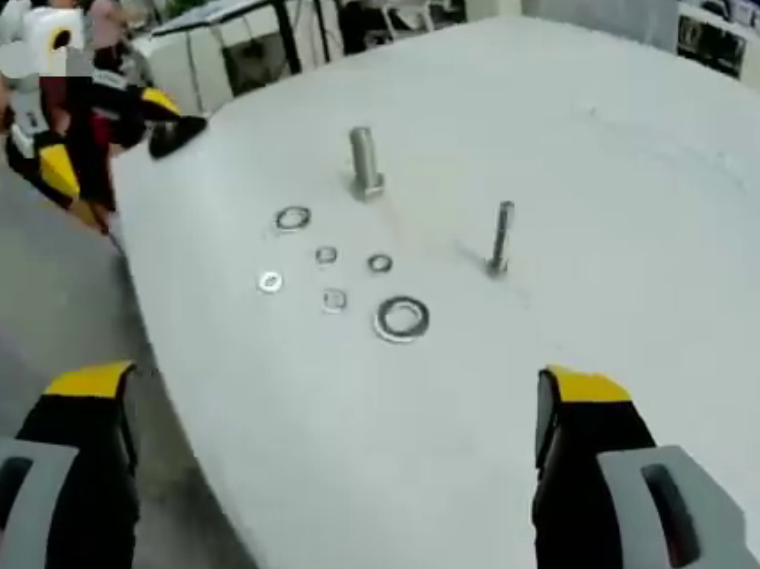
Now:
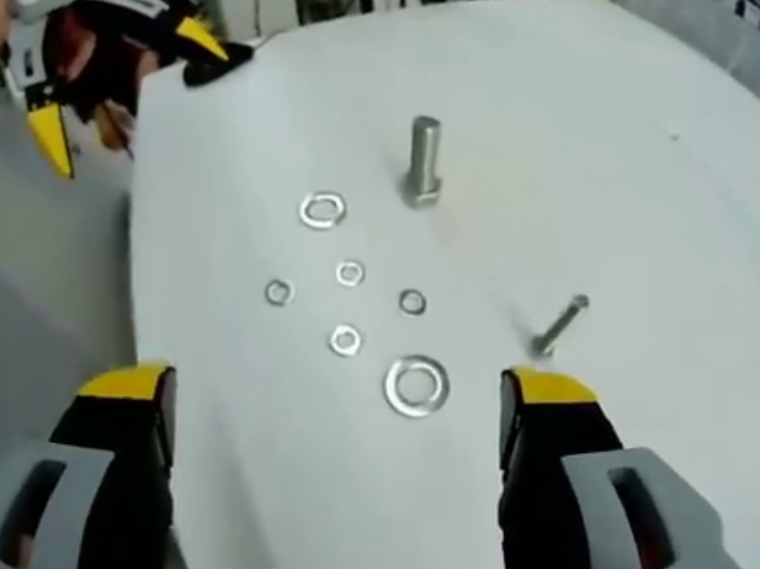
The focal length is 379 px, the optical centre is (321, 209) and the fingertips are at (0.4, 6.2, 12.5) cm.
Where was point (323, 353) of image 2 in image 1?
[315, 315]
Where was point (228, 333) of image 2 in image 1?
[231, 324]
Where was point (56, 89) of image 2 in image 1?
[56, 138]
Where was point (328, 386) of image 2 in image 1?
[325, 338]
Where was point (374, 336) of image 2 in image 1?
[355, 294]
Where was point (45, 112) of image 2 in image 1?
[53, 150]
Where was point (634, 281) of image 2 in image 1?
[570, 216]
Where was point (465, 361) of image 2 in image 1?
[436, 295]
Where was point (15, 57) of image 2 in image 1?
[19, 115]
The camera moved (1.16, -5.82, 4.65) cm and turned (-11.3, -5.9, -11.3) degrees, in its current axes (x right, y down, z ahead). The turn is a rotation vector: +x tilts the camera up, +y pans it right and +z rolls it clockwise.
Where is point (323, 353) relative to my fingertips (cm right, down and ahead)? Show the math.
Same point in image 1: (315, 315)
Lens distortion: small
Without the rotation = (315, 315) rotated by (11.3, 5.9, 11.3) degrees = (341, 239)
Parallax in y = 239 - 353 = -114 px
Pixels from centre = 239 - 209 = 30 px
Depth = (focal length × move down - pixels from centre × move ahead) / parallax = (379 × (-5.82) - 30 × 4.65) / (-114) = (-2205.78 - 139.5) / (-114) = -2345.28 / (-114) = 20.6 cm
Right of the camera ≈ 0.1 cm
Down from the camera ≈ 8.3 cm
Offset = (right, down, depth) - fingertips = (0.1, 8.3, 20.6) - (0.4, 6.2, 12.5) = (-0.3, 2.1, 8.1) cm
Is that point where the fingertips would close? no
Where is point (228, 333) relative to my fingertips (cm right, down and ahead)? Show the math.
Same point in image 1: (231, 324)
Lens distortion: small
Without the rotation = (231, 324) rotated by (11.3, 5.9, 11.3) degrees = (261, 230)
Parallax in y = 230 - 333 = -103 px
Pixels from centre = 230 - 209 = 21 px
Depth = (focal length × move down - pixels from centre × move ahead) / parallax = (379 × (-5.82) - 21 × 4.65) / (-103) = (-2205.78 - 97.65) / (-103) = -2303.43 / (-103) = 22.4 cm
Right of the camera ≈ -5.8 cm
Down from the camera ≈ 7.8 cm
Offset = (right, down, depth) - fingertips = (-5.8, 7.8, 22.4) - (0.4, 6.2, 12.5) = (-6.2, 1.6, 9.9) cm
Is that point where the fingertips would close? no
